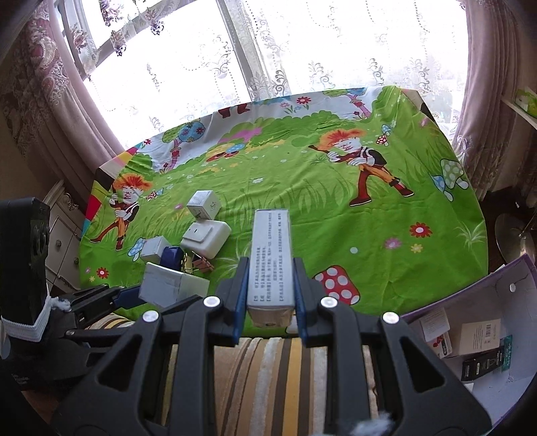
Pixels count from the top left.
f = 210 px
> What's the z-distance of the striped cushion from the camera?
13.0 cm
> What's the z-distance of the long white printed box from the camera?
10.8 cm
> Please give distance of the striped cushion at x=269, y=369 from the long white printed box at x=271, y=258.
10.6 cm
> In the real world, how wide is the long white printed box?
2.2 cm
